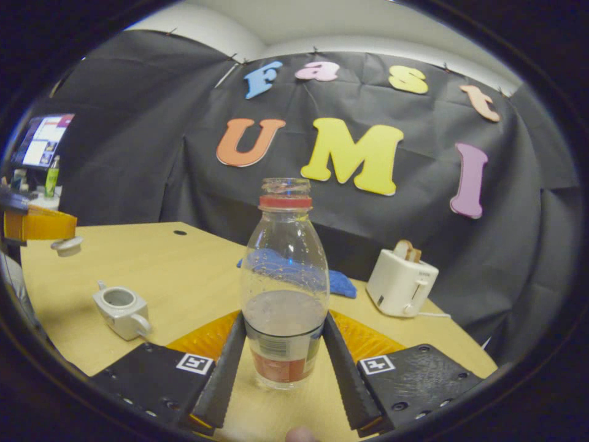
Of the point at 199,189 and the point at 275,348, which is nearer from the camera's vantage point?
the point at 275,348

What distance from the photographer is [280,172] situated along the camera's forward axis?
2.684 feet

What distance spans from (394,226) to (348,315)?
1.269ft

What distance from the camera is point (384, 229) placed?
63.7 centimetres

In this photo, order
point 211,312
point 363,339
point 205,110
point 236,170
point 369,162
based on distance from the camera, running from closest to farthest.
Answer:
1. point 363,339
2. point 211,312
3. point 369,162
4. point 236,170
5. point 205,110

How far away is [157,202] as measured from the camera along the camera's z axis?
103.6 centimetres

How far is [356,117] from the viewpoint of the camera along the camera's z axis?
722 mm

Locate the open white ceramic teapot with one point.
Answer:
(121, 310)

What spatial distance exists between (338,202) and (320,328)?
63.5 cm

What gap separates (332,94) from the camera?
30.88 inches

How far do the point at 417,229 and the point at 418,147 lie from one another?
0.363 m

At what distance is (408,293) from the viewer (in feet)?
1.310

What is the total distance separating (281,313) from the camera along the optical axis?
0.329 feet

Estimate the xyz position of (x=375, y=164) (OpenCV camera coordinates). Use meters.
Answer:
(0.305, -0.239, 0.667)

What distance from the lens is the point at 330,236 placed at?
707 mm

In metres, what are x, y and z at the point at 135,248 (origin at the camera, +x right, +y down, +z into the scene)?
(-0.496, 0.093, 0.460)

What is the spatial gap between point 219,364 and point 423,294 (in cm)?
50.9

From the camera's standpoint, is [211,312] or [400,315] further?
[400,315]

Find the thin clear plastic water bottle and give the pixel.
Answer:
(284, 289)
